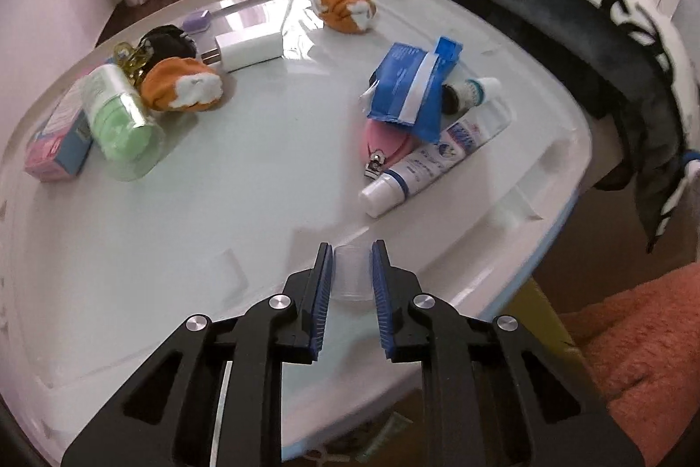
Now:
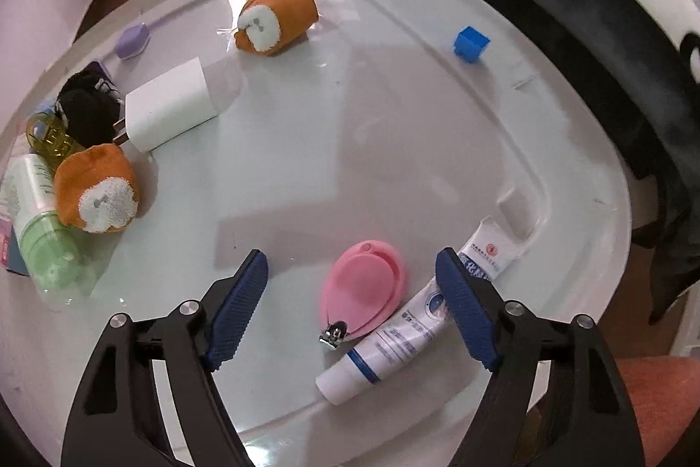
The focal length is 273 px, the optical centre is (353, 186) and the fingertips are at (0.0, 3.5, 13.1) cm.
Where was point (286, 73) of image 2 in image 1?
[336, 41]
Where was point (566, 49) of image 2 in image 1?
[527, 34]
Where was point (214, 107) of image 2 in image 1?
[283, 51]
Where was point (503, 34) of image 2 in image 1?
[474, 25]
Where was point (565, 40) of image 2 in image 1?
[524, 27]
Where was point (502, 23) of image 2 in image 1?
[474, 19]
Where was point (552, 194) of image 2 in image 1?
[519, 109]
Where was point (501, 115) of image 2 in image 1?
[476, 67]
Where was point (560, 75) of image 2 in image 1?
[523, 51]
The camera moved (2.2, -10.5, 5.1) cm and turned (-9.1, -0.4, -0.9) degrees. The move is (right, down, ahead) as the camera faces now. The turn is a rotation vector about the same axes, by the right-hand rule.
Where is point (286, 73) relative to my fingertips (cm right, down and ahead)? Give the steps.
In image 1: (336, 41)
Lens distortion: too large to triangulate
Depth by eye: about 15.8 cm
Right of the camera: about -4.2 cm
Down from the camera: about -7.1 cm
Offset = (right, down, depth) - fingertips = (-4.2, -7.1, 15.8) - (0.0, 3.5, 13.1) = (-4.2, -10.6, 2.7) cm
Between the fingers? no
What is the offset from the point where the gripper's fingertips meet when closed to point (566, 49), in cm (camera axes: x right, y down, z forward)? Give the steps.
In image 1: (527, 34)
Lens distortion: too large to triangulate
Depth by eye: about 17.6 cm
Right of the camera: about 20.4 cm
Down from the camera: about -13.1 cm
Offset = (right, down, depth) - fingertips = (20.4, -13.1, 17.6) - (0.0, 3.5, 13.1) = (20.4, -16.6, 4.5) cm
Between the fingers? no
